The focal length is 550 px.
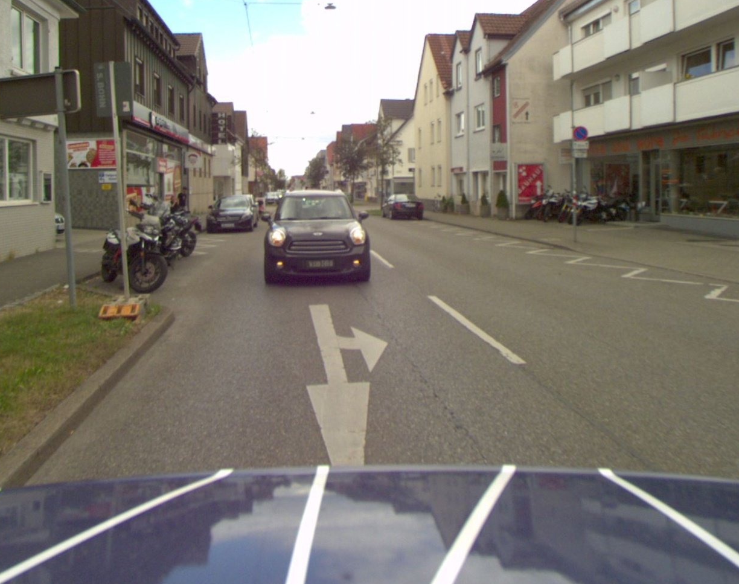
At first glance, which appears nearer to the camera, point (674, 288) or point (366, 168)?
point (674, 288)

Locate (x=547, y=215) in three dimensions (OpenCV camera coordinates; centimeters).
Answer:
(716, -325, 2293)

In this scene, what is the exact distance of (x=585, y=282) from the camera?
1026 centimetres

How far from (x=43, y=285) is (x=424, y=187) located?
1331 inches

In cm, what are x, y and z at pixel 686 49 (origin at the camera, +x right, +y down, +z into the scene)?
(1009, -780, 1741)

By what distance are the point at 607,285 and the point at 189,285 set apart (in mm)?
7259

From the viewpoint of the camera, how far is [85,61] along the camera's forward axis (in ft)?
57.7

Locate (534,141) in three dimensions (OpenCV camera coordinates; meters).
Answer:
(7.42, -6.90, 24.91)

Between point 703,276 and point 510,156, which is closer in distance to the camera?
point 703,276

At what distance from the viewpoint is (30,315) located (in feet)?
23.2

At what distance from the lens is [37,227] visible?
1229 centimetres

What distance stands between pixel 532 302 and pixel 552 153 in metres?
18.9

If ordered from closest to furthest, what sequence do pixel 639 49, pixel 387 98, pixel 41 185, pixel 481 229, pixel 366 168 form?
pixel 41 185, pixel 639 49, pixel 481 229, pixel 387 98, pixel 366 168

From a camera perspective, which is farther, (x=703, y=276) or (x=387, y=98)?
(x=387, y=98)

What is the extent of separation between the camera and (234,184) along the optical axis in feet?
175

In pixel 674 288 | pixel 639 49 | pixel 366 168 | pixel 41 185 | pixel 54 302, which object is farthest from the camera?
pixel 366 168

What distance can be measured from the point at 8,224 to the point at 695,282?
13.4 meters

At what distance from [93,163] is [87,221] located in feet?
6.95

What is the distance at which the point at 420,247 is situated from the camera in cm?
1559

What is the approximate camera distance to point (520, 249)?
51.0ft

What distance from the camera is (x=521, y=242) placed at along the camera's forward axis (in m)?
17.7

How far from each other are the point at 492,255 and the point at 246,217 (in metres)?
10.6

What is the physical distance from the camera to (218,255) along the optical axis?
14.2 meters
